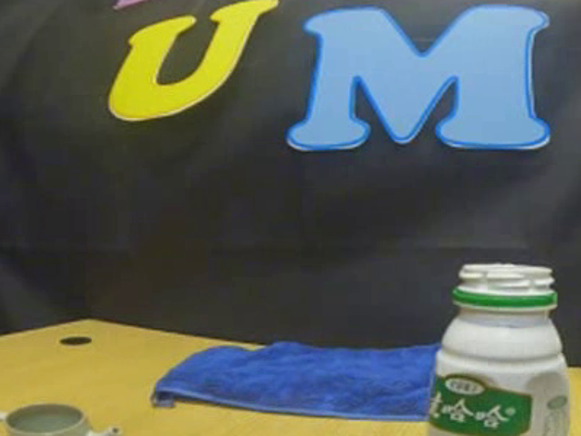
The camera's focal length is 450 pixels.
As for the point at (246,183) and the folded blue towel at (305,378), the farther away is the point at (246,183).
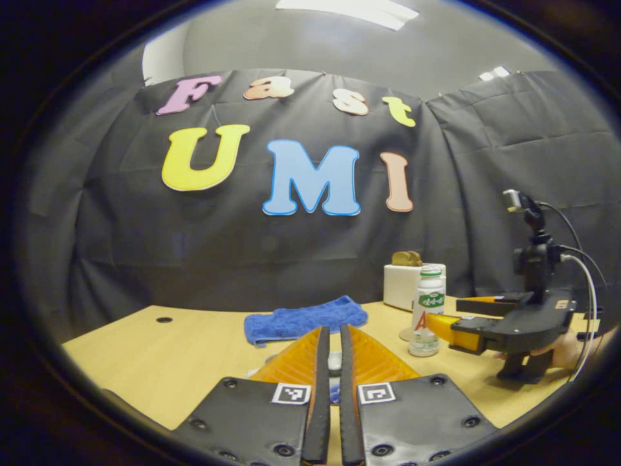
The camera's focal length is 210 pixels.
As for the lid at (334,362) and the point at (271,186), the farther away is the point at (271,186).
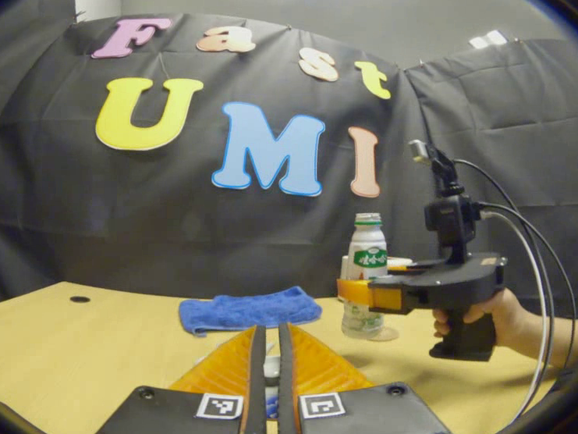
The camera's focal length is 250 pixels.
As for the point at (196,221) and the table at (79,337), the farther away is the point at (196,221).
